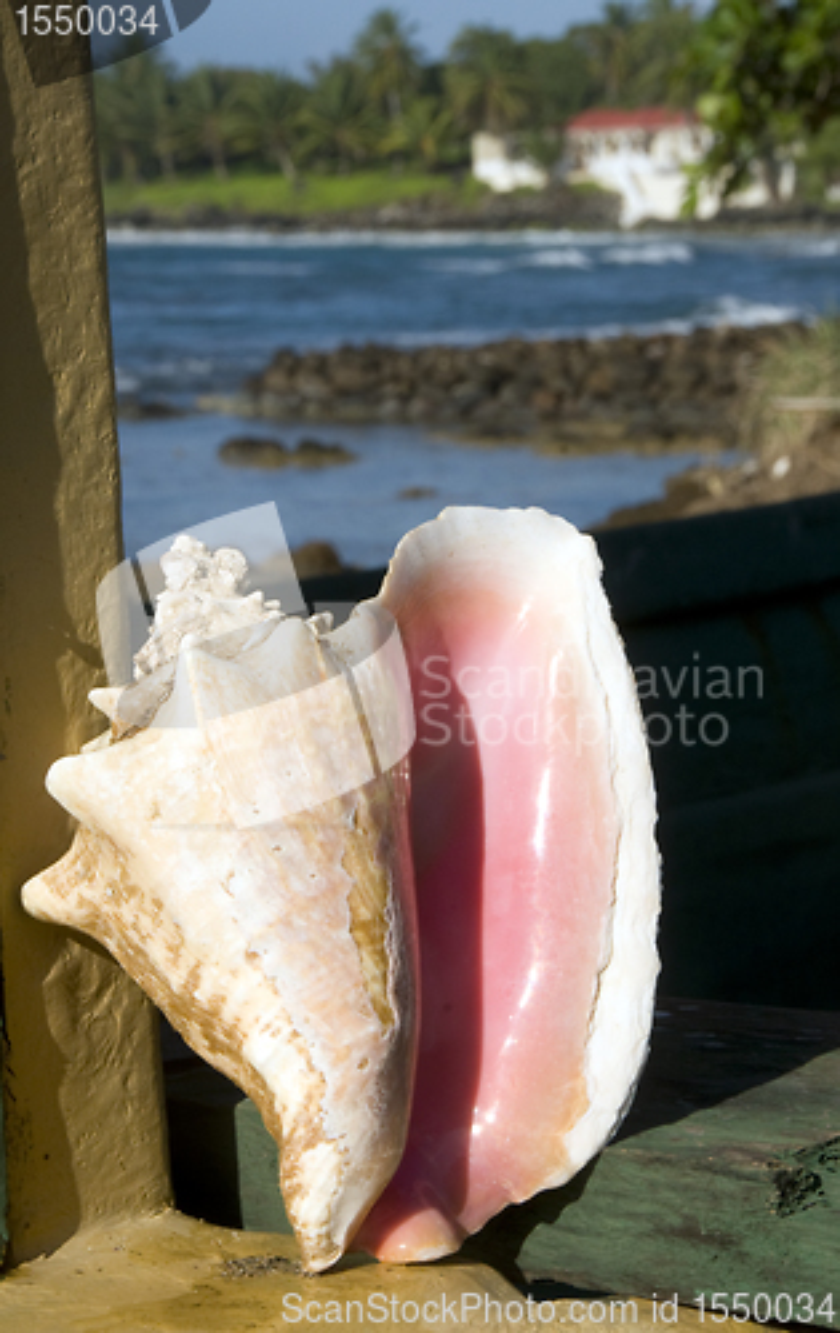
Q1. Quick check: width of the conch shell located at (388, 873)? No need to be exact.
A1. ~18 cm

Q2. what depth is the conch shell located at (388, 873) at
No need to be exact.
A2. ~61 cm

